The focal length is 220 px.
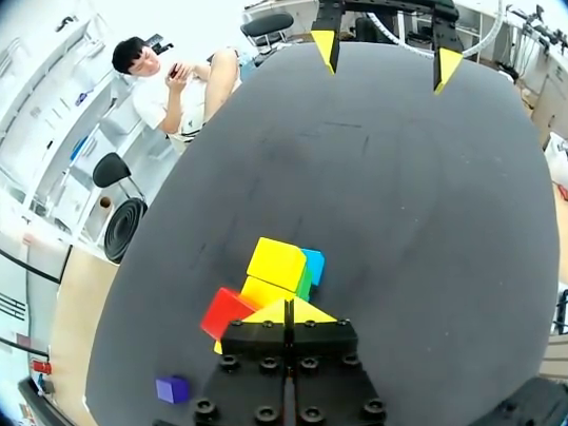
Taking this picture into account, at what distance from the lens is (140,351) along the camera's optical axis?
242 mm

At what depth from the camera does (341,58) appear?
42.1cm

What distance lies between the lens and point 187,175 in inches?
14.89

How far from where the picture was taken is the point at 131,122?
1086mm

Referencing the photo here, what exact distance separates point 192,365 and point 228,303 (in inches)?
7.50

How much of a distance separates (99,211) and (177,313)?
141.2cm

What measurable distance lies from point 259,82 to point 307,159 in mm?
300

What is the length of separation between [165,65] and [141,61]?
162 millimetres

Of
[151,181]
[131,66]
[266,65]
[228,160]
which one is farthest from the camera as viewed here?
[151,181]

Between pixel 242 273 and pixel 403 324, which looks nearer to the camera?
pixel 403 324

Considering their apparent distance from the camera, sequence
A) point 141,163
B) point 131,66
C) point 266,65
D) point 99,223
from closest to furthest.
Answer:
point 266,65, point 131,66, point 99,223, point 141,163

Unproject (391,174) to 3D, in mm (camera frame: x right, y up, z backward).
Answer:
(134, 49, -252)

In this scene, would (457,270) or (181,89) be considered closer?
(457,270)

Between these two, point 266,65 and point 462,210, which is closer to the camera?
point 462,210

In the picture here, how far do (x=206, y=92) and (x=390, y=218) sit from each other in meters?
0.969

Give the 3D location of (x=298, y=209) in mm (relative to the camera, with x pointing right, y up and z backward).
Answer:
(18, 5, -272)

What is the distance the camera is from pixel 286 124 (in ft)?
1.161

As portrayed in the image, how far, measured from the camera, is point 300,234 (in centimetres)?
25.6

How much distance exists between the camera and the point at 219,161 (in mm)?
364

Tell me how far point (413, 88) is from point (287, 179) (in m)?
0.299

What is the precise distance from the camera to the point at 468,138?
234 millimetres

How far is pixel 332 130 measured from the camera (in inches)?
12.46

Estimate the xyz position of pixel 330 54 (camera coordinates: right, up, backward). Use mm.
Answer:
(37, 128, -143)
